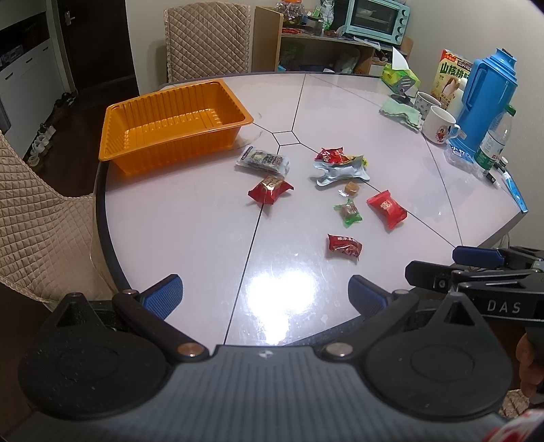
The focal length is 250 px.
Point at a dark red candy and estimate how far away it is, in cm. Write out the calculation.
Location: (271, 187)
Edges: (255, 200), (284, 180)
Size in pixels = sqrt((284 - 255)^2 + (200 - 180)^2) = 35 px
Real size: about 5.4 cm
Depth = focal length * real size / size in pixels = 250 * 5.4 / 35 = 38.6 cm
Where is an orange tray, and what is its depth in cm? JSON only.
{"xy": [180, 123], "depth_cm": 52.0}
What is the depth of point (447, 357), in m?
0.045
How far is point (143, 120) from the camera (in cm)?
50.5
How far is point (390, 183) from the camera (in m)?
0.452
